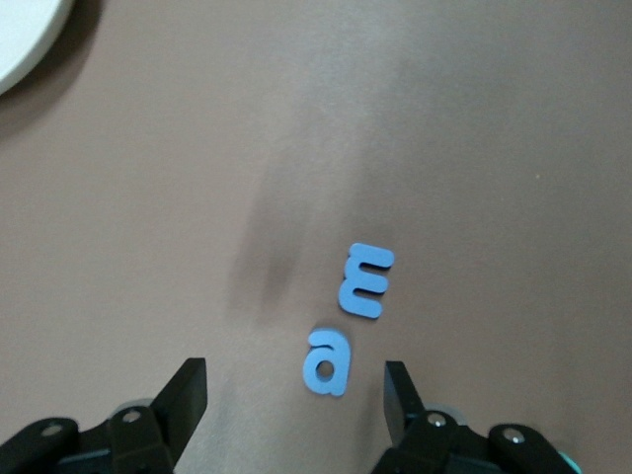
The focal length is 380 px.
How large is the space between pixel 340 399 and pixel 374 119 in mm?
154

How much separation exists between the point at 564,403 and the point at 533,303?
2.17 inches

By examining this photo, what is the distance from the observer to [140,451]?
8.8 cm

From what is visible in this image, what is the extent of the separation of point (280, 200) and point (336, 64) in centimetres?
8.2

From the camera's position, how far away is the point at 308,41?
0.702 feet

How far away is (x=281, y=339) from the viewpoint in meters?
0.208

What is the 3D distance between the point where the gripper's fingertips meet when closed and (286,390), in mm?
47

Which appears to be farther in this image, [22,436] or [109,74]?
[109,74]

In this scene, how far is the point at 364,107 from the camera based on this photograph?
212 millimetres

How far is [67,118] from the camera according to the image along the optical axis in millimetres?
217

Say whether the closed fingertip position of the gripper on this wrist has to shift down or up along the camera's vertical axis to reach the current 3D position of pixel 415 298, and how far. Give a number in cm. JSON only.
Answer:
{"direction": "up", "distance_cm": 3.1}

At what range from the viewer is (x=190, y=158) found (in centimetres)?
21.4

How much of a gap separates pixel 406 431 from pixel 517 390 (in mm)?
123

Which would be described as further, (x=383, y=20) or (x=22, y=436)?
(x=383, y=20)

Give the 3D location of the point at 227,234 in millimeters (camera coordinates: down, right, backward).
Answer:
(-4, -50, -211)

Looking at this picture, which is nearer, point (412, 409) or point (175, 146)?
point (412, 409)

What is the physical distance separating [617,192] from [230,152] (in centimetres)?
21.2

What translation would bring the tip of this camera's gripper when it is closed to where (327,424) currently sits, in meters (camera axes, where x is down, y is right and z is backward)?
(0.037, 0.015, -0.042)

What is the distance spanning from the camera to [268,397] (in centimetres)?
20.7

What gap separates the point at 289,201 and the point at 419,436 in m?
0.139

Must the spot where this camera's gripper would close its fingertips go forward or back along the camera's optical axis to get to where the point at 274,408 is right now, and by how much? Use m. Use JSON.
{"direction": "forward", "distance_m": 0.043}

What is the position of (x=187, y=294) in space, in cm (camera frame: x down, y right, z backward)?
(3.0, -7.3, -21.1)

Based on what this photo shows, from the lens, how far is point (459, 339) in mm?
205

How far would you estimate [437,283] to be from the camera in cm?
20.7

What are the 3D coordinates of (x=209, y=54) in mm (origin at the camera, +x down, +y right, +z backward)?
(-106, -62, -215)
